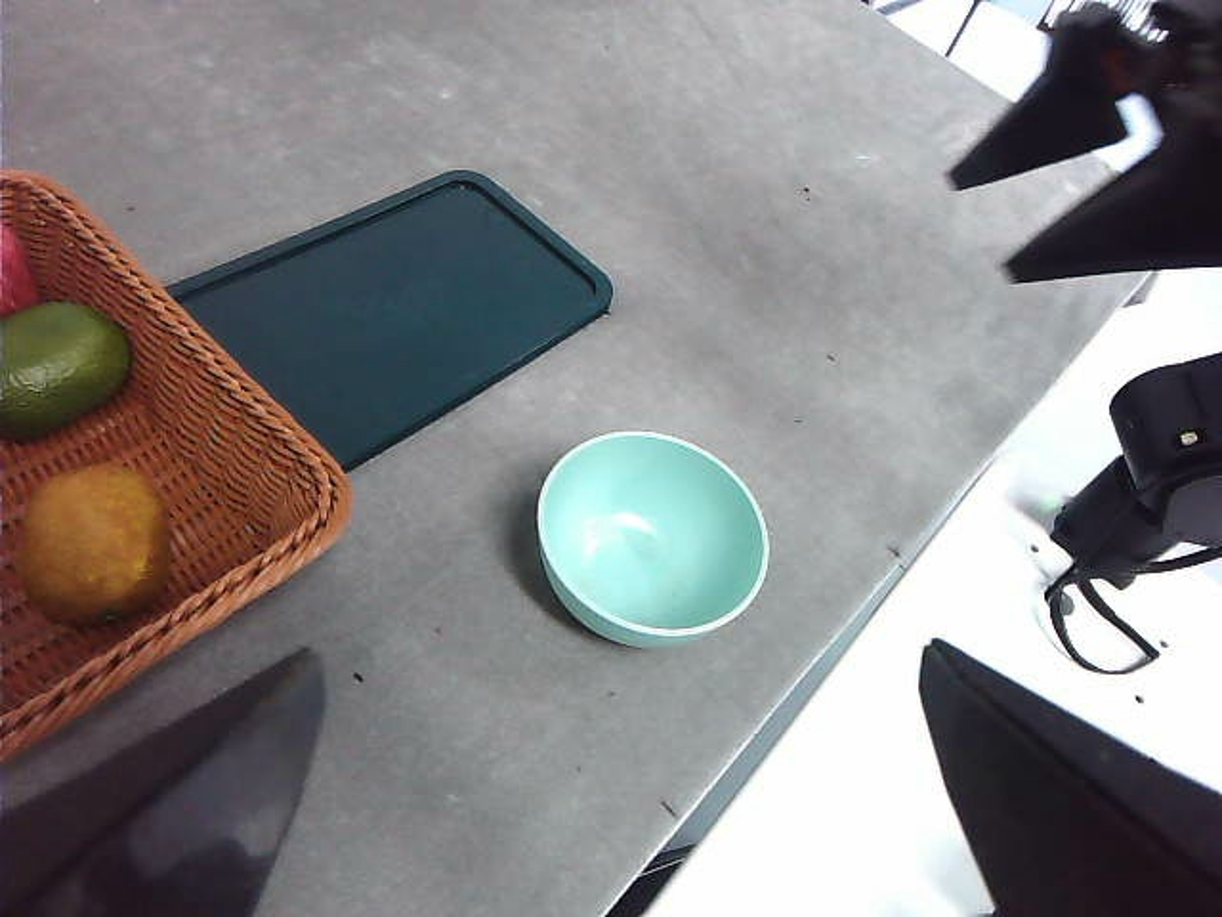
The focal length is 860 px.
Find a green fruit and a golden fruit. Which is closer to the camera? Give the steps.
Green fruit: at (58, 367), depth ≈ 40.7 cm
Golden fruit: at (90, 541), depth ≈ 36.2 cm
Comparison: 36.2 < 40.7
Answer: golden fruit
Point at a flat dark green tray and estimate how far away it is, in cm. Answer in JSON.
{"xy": [392, 306], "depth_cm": 55.0}
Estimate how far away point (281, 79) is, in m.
0.667
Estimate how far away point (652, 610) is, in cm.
46.1
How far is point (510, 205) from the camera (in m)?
0.633
